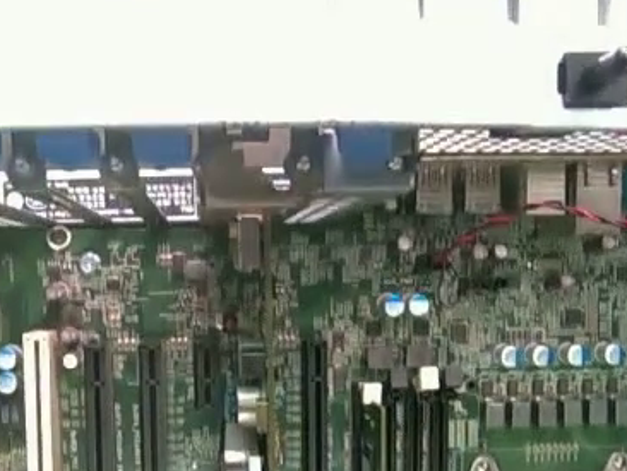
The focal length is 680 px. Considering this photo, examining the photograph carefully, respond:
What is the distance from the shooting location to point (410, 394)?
0.254 m

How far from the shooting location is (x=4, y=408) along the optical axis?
0.234 metres

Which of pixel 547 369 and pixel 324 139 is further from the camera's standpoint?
pixel 547 369

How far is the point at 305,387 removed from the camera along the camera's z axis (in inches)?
9.97

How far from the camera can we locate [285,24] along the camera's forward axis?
111 millimetres

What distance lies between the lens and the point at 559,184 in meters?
0.246

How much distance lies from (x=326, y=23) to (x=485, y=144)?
119 mm

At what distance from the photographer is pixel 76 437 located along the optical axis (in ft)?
0.785

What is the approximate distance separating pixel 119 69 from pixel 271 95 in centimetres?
2.4

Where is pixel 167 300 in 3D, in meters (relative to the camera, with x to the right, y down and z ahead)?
(-0.055, 0.025, 0.250)

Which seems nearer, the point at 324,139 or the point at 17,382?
the point at 324,139

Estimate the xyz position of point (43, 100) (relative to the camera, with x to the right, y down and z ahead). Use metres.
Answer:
(-0.042, -0.021, 0.103)

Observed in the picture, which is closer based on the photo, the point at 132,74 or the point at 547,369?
the point at 132,74

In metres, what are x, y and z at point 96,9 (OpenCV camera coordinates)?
(-0.034, -0.035, 0.106)

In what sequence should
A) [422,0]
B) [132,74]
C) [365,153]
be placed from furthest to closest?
[422,0]
[365,153]
[132,74]

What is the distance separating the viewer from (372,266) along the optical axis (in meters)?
0.263

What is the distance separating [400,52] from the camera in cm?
11.3

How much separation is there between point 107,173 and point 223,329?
11.8 centimetres

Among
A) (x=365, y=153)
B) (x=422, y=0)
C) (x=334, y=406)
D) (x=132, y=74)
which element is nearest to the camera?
(x=132, y=74)

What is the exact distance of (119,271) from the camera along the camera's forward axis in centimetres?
24.8

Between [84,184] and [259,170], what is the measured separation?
1.54 inches

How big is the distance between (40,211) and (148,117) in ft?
0.357

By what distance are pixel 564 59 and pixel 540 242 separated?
0.166 m
